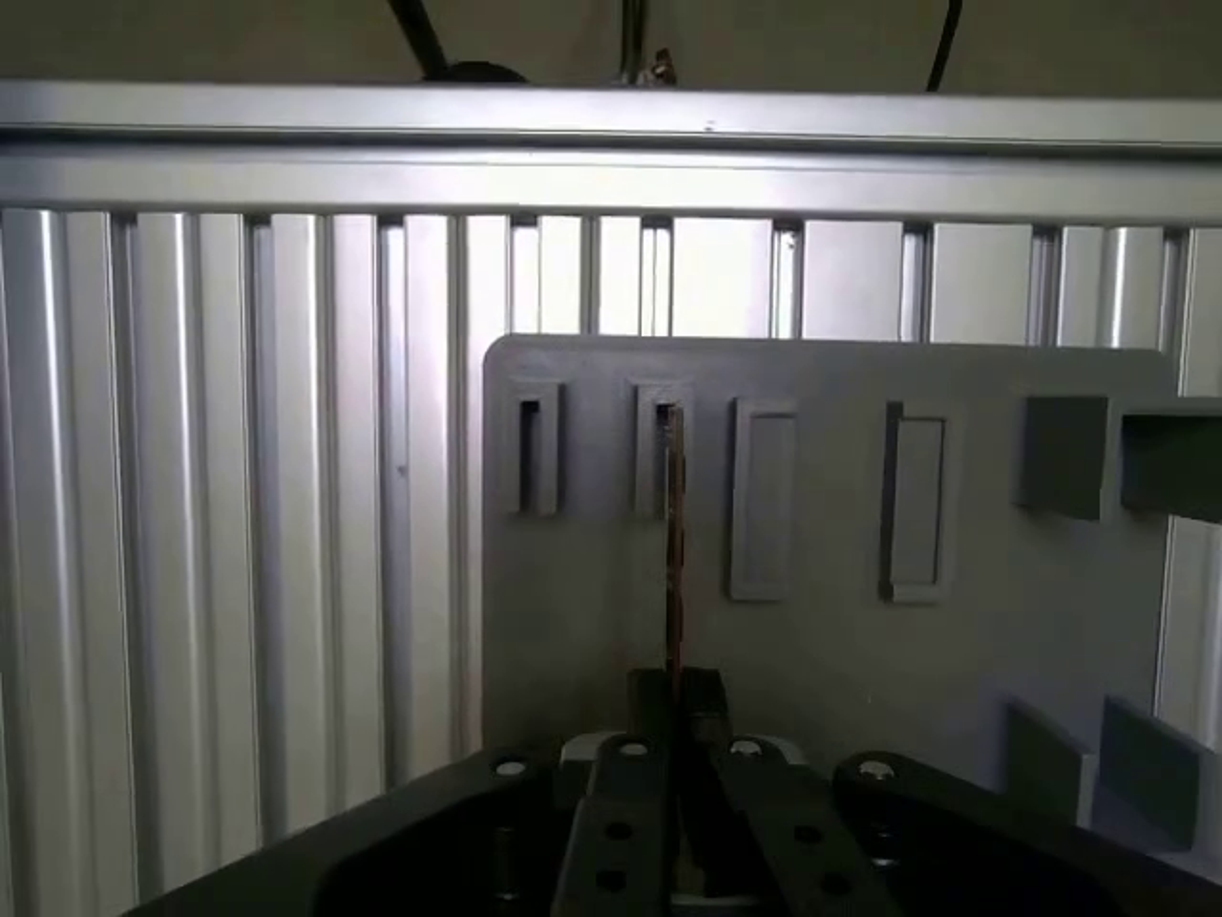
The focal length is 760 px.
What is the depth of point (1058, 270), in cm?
22.7
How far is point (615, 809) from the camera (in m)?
0.094
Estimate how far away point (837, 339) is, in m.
0.226
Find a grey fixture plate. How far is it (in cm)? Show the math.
Position in the image: (1037, 612)
Opposite edges: (484, 546), (1161, 572)
Span in pixels = √((1161 - 484)² + (572 - 546)²) = 677 px
True span ≈ 20.7 cm
Depth = focal length · true span / span in pixels = 760 · 20.7 / 677 = 23.2 cm
